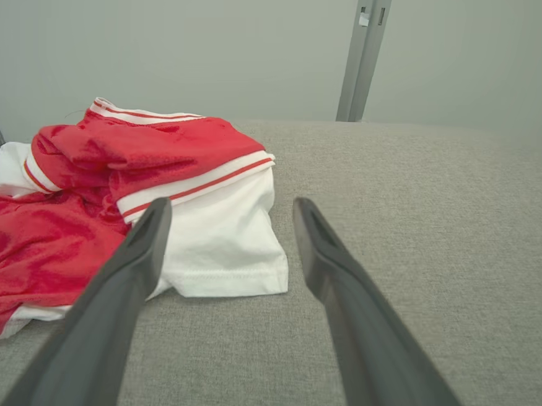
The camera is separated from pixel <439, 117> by 0.84m.
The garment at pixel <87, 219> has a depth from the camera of 0.21m.
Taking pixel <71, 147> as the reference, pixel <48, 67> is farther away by 0.44m.
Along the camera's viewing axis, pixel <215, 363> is 0.18m out.
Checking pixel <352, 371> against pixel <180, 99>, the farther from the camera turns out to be pixel <180, 99>.
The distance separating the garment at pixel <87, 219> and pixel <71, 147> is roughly 0.06m.
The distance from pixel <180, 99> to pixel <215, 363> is 0.70m.
